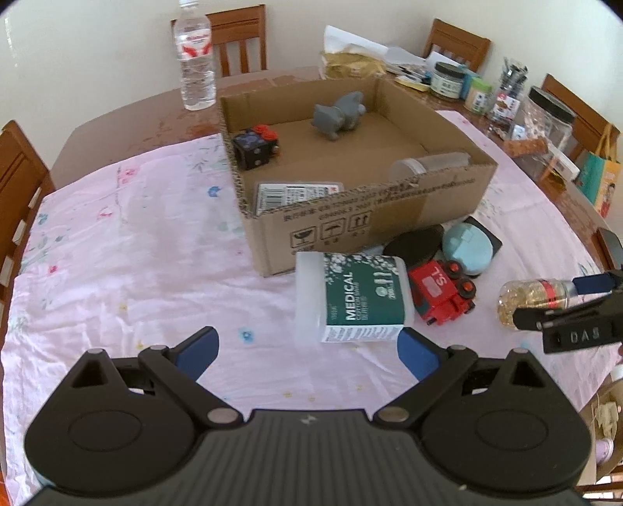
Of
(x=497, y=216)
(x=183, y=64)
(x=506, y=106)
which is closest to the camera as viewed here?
(x=497, y=216)

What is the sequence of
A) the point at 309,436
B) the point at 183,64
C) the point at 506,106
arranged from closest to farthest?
the point at 309,436
the point at 183,64
the point at 506,106

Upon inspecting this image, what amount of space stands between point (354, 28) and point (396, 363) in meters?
1.48

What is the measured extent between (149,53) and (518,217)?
1329 mm

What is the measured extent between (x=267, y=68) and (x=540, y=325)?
1.37 metres

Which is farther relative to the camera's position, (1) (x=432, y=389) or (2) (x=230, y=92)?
(2) (x=230, y=92)

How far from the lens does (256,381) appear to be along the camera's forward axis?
0.640 ft

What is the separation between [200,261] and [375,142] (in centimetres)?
26.5

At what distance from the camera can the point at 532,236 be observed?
0.29m

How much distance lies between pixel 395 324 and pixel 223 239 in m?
0.17

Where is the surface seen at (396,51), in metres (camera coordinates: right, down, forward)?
(0.430, -1.018, 1.086)

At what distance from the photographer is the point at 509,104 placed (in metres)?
0.43

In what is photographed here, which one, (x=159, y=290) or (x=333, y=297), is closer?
(x=333, y=297)

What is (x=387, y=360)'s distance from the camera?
205mm

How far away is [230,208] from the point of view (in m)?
0.29

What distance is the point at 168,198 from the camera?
0.30 m

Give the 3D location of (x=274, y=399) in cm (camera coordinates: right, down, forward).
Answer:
(-2.4, 9.8, 18.8)

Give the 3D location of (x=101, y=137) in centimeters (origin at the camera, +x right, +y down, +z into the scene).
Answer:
(-39.7, -23.9, 41.5)

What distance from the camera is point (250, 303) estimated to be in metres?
0.23

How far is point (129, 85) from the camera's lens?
2.921 ft

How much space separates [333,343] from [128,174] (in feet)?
1.12

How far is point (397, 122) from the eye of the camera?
0.38 metres

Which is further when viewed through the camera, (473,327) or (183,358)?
(473,327)
